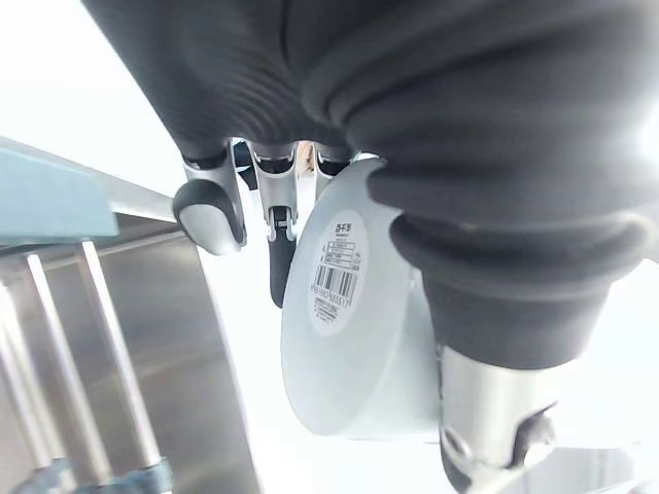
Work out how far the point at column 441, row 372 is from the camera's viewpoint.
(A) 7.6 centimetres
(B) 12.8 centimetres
(A)
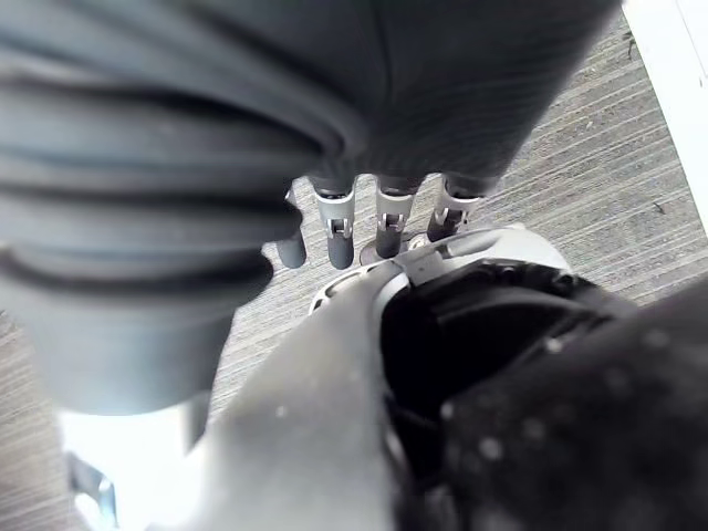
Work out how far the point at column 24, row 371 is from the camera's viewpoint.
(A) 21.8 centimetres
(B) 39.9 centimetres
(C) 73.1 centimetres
(C)
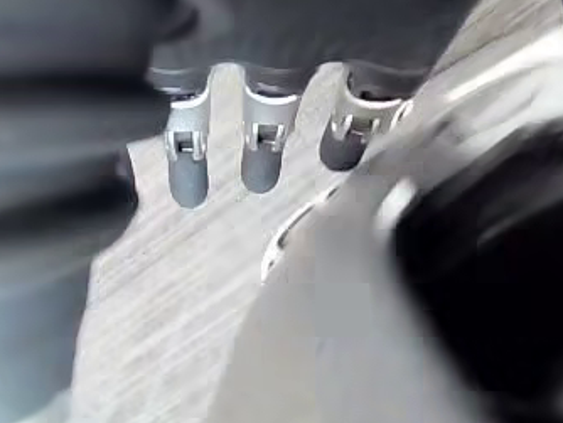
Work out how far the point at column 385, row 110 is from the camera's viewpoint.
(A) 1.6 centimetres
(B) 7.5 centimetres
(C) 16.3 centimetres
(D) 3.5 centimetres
(C)
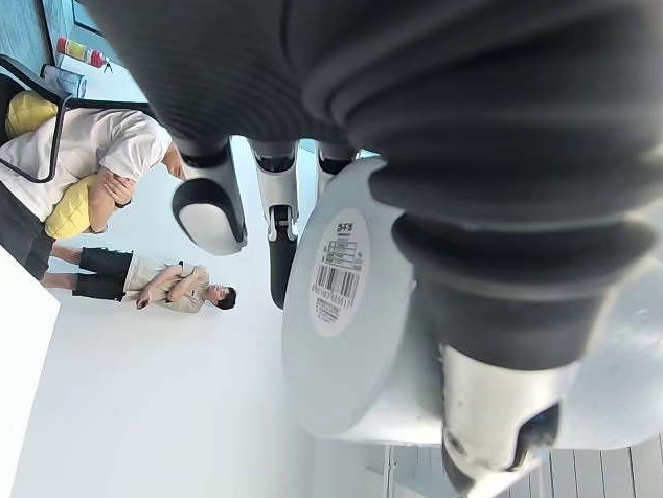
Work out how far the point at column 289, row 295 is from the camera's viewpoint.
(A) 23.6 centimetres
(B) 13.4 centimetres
(B)
